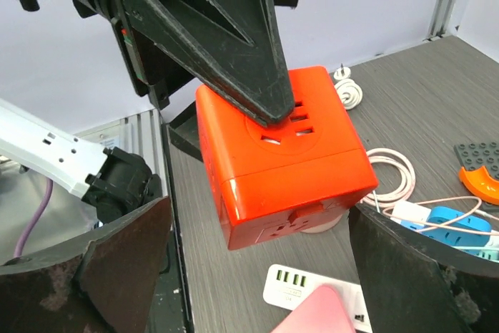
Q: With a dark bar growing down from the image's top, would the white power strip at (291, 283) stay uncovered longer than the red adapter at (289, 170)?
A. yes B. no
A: A
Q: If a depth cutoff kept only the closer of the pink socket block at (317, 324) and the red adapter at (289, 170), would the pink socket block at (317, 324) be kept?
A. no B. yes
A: A
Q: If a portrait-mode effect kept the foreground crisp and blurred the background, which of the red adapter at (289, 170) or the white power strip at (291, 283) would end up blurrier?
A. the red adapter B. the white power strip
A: B
